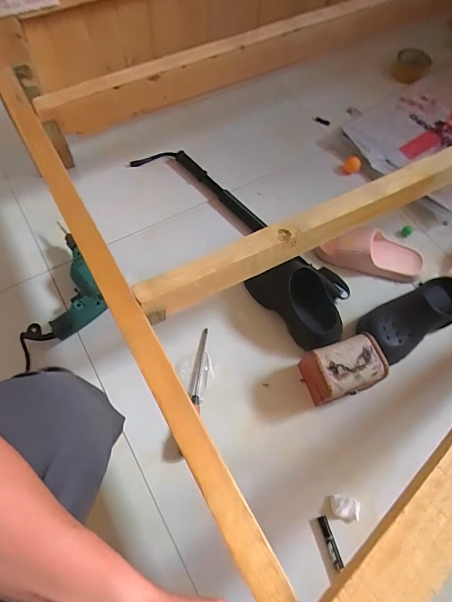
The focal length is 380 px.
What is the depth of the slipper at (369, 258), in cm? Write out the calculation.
Edge pixels: (316, 248), (420, 274)
Physical span across the view ≈ 23.5 cm
Span in pixels = √((420 - 316)² + (274 - 248)²) = 107 px
Depth = focal length · physical span / span in pixels = 380 · 23.5 / 107 = 83.5 cm
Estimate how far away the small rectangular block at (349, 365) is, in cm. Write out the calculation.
Edge pixels: (303, 383), (383, 354)
Physical span across the view ≈ 15.6 cm
Span in pixels = √((383 - 303)² + (383 - 354)²) = 85 px
Depth = focal length · physical span / span in pixels = 380 · 15.6 / 85 = 69.7 cm
